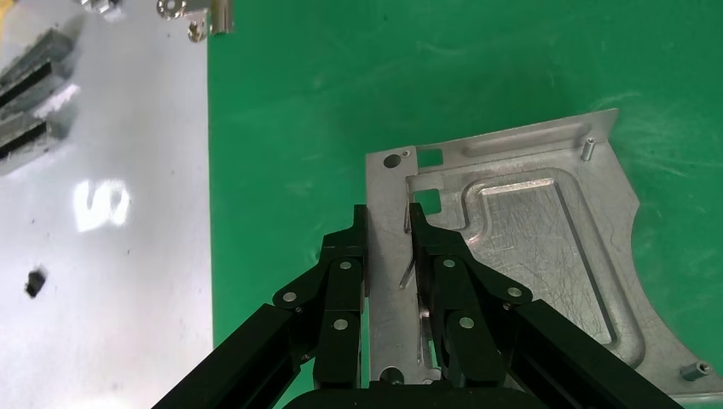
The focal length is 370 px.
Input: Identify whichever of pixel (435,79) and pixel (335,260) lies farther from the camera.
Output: pixel (435,79)
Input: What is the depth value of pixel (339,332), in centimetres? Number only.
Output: 9.3
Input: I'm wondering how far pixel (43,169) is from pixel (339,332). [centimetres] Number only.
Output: 56.6
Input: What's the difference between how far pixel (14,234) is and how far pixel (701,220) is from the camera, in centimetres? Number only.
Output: 31.9
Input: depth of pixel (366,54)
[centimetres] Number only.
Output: 23.1
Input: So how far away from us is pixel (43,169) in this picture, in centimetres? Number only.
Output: 47.6
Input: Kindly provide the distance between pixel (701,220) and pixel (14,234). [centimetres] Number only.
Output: 68.4
